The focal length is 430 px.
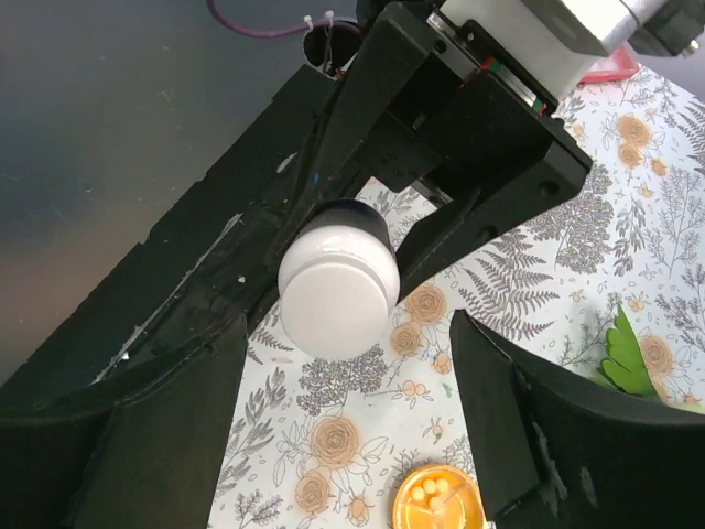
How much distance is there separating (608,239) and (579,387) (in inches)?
17.66

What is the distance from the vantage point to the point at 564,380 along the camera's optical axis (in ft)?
0.289

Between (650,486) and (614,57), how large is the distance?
2.153 ft

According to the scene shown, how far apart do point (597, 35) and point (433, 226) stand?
11.0 cm

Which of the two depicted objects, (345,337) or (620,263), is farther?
(620,263)

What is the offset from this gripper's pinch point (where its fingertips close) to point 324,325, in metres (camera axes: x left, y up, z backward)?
(0.009, -0.001, -0.006)

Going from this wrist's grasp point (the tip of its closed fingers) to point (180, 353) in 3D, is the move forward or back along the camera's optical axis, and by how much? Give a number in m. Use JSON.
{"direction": "back", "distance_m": 0.044}

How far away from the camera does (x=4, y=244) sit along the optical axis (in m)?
0.369

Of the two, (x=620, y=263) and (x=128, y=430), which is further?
(x=620, y=263)

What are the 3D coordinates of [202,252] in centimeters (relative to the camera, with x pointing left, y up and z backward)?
(13.6, 1.5, -39.0)

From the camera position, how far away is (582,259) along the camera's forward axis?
0.450 meters

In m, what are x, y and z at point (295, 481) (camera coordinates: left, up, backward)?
(0.045, -0.166, -0.338)

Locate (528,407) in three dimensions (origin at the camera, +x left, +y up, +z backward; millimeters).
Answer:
(-35, -27, -85)

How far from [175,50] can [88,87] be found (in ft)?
0.322

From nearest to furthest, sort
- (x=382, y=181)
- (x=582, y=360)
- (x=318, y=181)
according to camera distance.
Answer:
(x=318, y=181) → (x=382, y=181) → (x=582, y=360)

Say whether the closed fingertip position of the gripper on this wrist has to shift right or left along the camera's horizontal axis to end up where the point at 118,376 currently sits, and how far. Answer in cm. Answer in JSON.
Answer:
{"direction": "left", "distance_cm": 4.9}

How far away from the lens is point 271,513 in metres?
0.328

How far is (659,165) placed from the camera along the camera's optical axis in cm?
51.4

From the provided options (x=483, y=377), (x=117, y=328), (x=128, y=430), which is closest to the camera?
(x=128, y=430)

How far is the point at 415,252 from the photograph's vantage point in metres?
0.207

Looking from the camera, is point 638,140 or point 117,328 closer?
point 117,328

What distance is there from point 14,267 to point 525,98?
1.345ft

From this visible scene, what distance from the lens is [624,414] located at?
0.066 m

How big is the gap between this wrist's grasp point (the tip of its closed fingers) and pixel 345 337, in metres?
0.010

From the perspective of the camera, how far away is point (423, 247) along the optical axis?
204 millimetres

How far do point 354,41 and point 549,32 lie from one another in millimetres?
404

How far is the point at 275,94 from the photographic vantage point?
0.465m
